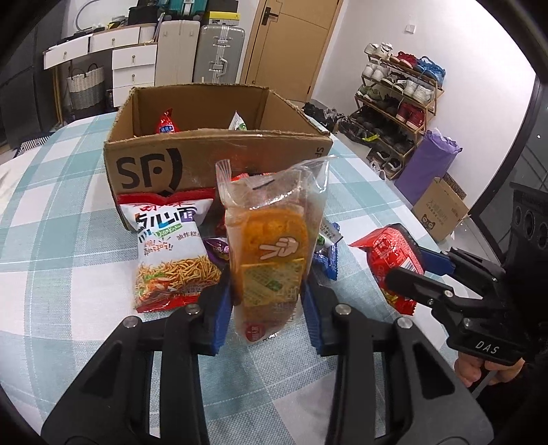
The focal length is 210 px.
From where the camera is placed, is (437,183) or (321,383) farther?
(437,183)

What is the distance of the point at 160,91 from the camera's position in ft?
0.807

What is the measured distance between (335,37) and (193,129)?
3.684 meters

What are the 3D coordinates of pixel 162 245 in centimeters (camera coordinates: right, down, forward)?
(-8.5, 2.5, 15.3)

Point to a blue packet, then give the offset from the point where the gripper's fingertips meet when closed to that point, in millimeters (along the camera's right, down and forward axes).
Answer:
[326, 259], offset (61, 14, 87)

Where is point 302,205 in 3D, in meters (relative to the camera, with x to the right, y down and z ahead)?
(0.015, -0.004, 0.097)

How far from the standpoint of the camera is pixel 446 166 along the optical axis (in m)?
1.538

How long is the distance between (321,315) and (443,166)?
2.286 meters

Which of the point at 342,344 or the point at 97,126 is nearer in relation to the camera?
the point at 342,344

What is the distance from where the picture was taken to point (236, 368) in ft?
0.481

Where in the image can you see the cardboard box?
[219,160]

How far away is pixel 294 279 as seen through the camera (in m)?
0.105

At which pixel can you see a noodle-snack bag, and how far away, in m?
(171,253), 0.152 m

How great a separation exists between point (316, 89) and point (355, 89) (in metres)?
0.894

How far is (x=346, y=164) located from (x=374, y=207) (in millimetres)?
144

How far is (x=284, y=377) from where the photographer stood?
14.8 centimetres

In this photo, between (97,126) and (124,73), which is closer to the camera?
(97,126)

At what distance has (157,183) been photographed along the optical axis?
0.168 meters

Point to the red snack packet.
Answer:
(390, 259)

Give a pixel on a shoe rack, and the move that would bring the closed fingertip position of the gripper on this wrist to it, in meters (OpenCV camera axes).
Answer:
[397,99], offset (1.536, -1.413, 1.812)

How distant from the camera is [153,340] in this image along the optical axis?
0.062 metres

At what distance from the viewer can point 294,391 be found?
0.139m
